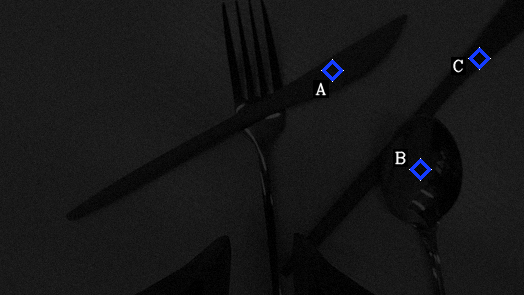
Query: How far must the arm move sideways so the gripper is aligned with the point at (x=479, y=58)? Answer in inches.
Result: That's 4 inches to the right.
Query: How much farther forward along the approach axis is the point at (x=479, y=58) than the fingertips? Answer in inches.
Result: About 2 inches, forward only.
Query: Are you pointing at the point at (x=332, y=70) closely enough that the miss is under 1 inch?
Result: No
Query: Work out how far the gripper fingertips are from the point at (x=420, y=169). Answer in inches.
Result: Something like 3 inches.
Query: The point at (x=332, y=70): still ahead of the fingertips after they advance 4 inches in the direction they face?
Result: No
